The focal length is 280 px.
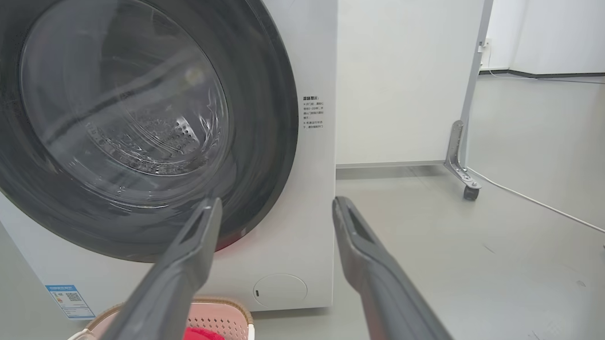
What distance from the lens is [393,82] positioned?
1001mm

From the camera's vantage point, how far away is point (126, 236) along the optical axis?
1.479 feet

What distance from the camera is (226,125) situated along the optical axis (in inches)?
16.68

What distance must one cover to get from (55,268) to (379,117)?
39.74 inches

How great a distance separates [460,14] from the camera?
36.76 inches

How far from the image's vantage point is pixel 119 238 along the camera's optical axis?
450 mm

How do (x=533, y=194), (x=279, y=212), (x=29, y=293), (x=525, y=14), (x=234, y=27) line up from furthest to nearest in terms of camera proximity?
(x=525, y=14) → (x=533, y=194) → (x=29, y=293) → (x=279, y=212) → (x=234, y=27)

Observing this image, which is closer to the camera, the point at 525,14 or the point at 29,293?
the point at 29,293

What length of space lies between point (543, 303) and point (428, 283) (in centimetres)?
23.7

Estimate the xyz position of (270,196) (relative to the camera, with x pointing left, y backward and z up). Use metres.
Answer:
(0.051, -0.450, -0.043)

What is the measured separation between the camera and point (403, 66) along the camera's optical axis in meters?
0.982

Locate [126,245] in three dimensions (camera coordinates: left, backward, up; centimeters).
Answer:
(30.2, -45.4, -12.9)

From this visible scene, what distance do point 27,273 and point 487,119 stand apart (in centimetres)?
235.9

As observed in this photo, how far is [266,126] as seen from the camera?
0.409 meters

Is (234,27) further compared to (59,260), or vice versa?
(59,260)

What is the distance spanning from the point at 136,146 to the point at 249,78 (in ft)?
0.767

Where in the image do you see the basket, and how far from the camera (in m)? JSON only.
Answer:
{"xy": [217, 317], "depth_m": 0.495}

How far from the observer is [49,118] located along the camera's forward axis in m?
0.411
